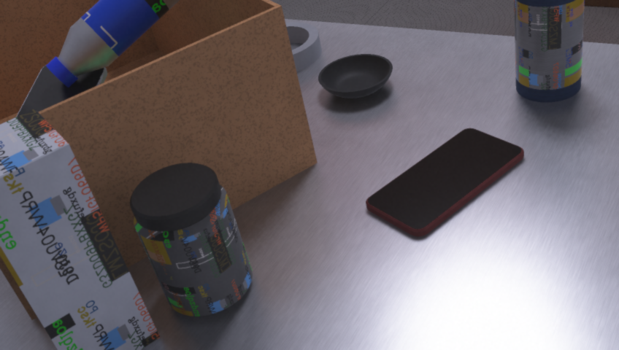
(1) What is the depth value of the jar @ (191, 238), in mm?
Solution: 523 mm
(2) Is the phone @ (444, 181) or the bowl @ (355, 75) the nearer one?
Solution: The phone
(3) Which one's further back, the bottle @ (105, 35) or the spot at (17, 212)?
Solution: The bottle @ (105, 35)
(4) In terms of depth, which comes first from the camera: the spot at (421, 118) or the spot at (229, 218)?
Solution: The spot at (229, 218)
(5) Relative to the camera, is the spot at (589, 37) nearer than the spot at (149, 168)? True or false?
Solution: False
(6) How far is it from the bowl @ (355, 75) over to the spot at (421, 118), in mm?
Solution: 124 mm
